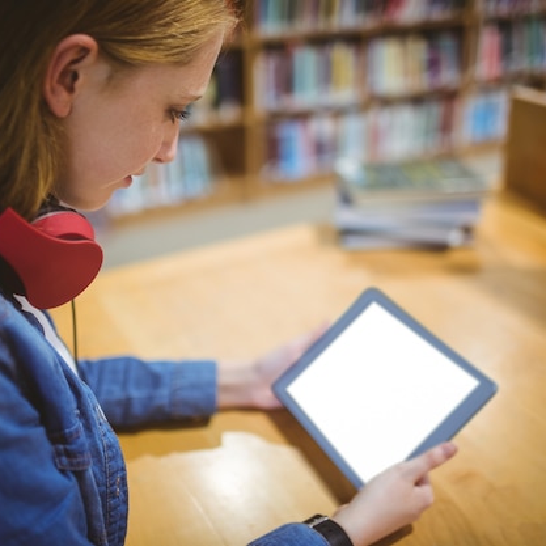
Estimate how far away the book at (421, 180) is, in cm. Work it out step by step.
Opposite edges: (337, 183), (485, 179)
Real span: about 29.2 cm
Span in pixels = sqrt((485 - 337)^2 + (183 - 179)^2) = 148 px
Focal length: about 680 px
Distance from the camera = focal length * real span / span in pixels = 680 * 29.2 / 148 = 134.2 cm
